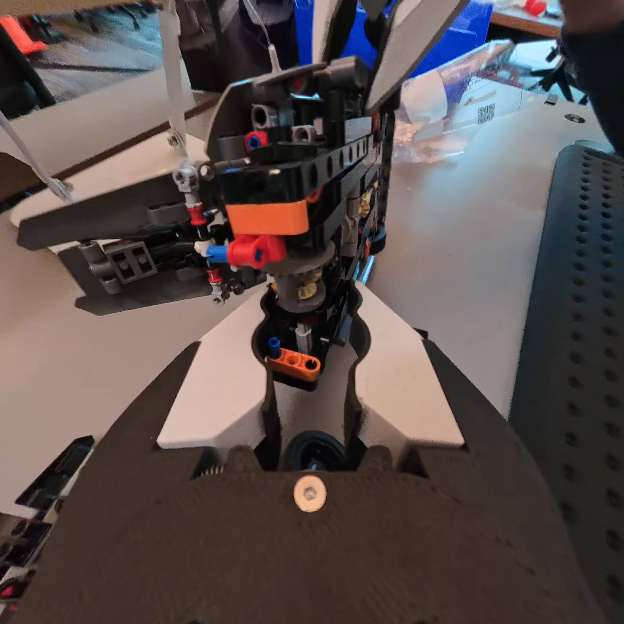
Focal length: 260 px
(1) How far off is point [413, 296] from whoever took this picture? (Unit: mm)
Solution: 246
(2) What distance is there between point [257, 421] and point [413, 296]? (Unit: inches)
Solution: 8.4
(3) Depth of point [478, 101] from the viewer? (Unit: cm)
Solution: 29.0
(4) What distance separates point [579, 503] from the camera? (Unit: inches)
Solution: 6.0
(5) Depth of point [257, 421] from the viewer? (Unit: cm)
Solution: 7.0
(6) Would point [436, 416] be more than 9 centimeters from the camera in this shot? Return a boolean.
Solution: false
